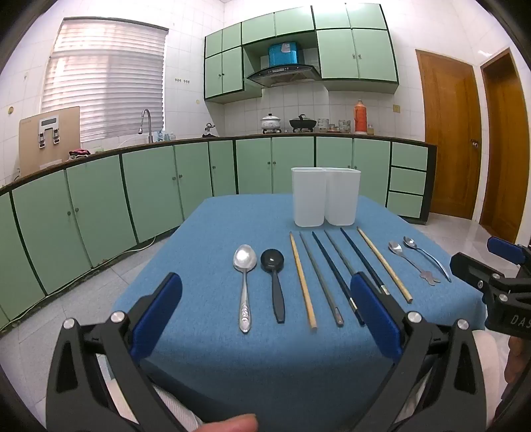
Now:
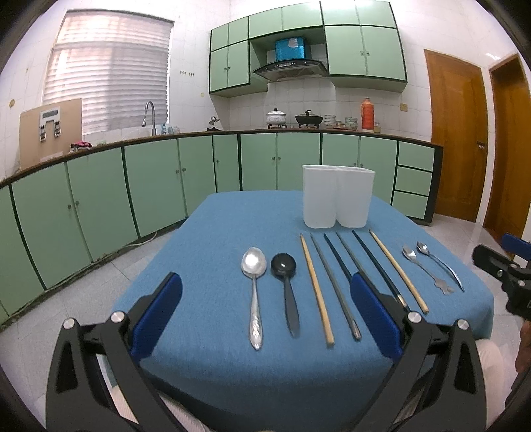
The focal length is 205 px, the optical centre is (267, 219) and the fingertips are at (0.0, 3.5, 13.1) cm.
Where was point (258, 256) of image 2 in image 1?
[248, 252]
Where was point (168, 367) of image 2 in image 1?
[165, 352]
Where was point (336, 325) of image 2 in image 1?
[319, 312]
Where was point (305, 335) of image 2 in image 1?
[290, 321]
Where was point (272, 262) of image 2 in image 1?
[262, 257]
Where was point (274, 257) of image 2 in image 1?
[264, 252]
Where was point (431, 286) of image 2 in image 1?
[417, 277]
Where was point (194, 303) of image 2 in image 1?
[189, 297]
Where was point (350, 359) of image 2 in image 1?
[333, 344]
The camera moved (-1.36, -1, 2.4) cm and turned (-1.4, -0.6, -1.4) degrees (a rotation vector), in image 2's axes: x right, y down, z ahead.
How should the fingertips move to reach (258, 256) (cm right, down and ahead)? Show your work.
In image 1: (248, 252)
Lens distortion: too large to triangulate
Estimated depth ≈ 29.6 cm
Right of the camera = (x − centre x) × depth / focal length = (258 − 267) × 29.6 / 205 = -1.3 cm
Down from the camera = (y − centre y) × depth / focal length = (256 − 219) × 29.6 / 205 = 5.3 cm
From the fingertips = (right, down, depth) − fingertips = (-1.3, 5.3, 29.6) − (0.0, 3.5, 13.1) = (-1.3, 1.8, 16.5) cm
If I closed now, would that point be between the fingertips? no
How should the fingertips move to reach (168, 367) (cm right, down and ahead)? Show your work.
In image 1: (165, 352)
Lens distortion: too large to triangulate
Estimated depth ≈ 13.9 cm
Right of the camera ≈ -9.3 cm
Down from the camera ≈ 14.1 cm
From the fingertips = (right, down, depth) − fingertips = (-9.3, 14.1, 13.9) − (0.0, 3.5, 13.1) = (-9.3, 10.6, 0.8) cm
If I closed now, would that point be between the fingertips? no
